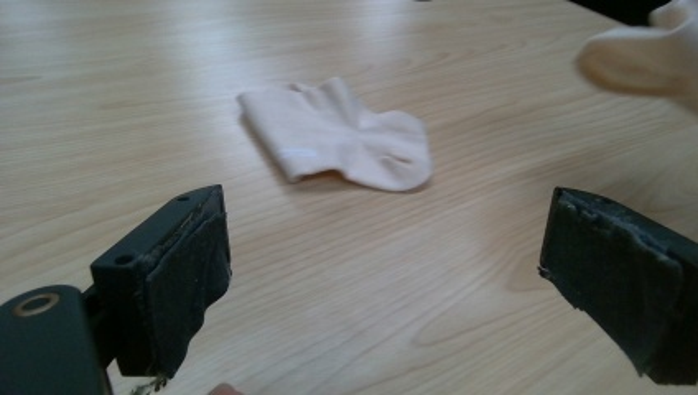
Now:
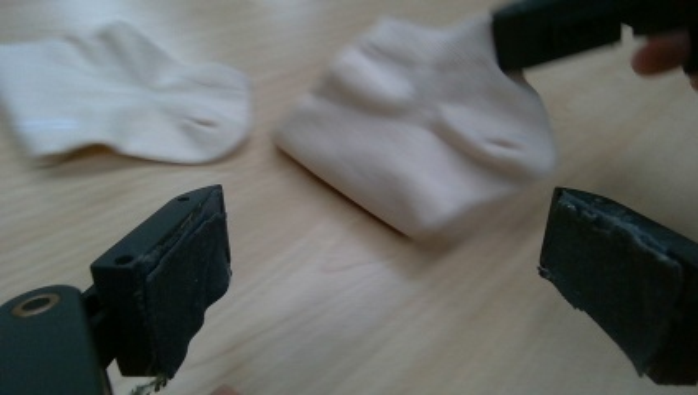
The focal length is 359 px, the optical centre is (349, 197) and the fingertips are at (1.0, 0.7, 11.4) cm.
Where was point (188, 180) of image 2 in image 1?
[392, 203]
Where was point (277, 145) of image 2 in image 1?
[456, 182]
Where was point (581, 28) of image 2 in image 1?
out of view
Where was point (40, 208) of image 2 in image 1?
[294, 213]
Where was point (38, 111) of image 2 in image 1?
[291, 142]
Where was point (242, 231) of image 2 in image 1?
[440, 249]
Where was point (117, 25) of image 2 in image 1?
[336, 79]
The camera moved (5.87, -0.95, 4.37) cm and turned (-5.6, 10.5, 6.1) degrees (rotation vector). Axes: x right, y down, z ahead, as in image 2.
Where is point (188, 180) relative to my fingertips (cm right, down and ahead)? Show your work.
Match in image 1: (392, 203)
Lens distortion: small
Without the rotation = (392, 203) rotated by (5.6, -10.5, -6.1) degrees = (325, 167)
Disparity in x = 325 - 188 = 137 px
Pixels from centre = 325 - 349 = -24 px
Depth = (focal length * move right - pixels from centre * move ahead) / disparity = (359 * 5.87 - (-24) * 4.37) / 137 = (2107.33 - (-104.88)) / 137 = 2212.21 / 137 = 16.1 cm
Right of the camera = (x - centre x) * depth / focal length = (188 - 349) * 16.1 / 359 = -7.2 cm
Down from the camera = (y - centre y) * depth / focal length = (180 - 197) * 16.1 / 359 = -0.8 cm
Offset = (right, down, depth) - fingertips = (-7.2, -0.8, 16.1) - (1.0, 0.7, 11.4) = (-8.2, -1.5, 4.7) cm
Between the fingers? no
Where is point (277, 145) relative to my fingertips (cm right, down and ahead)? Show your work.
Match in image 1: (456, 182)
Lens distortion: small
Without the rotation = (456, 182) rotated by (5.6, -10.5, -6.1) degrees = (384, 140)
Disparity in x = 384 - 277 = 107 px
Pixels from centre = 384 - 349 = 35 px
Depth = (focal length * move right - pixels from centre * move ahead) / disparity = (359 * 5.87 - 35 * 4.37) / 107 = (2107.33 - 152.95) / 107 = 1954.38 / 107 = 18.3 cm
Right of the camera = (x - centre x) * depth / focal length = (277 - 349) * 18.3 / 359 = -3.7 cm
Down from the camera = (y - centre y) * depth / focal length = (145 - 197) * 18.3 / 359 = -2.7 cm
Offset = (right, down, depth) - fingertips = (-3.7, -2.7, 18.3) - (1.0, 0.7, 11.4) = (-4.7, -3.4, 6.9) cm
Between the fingers? no
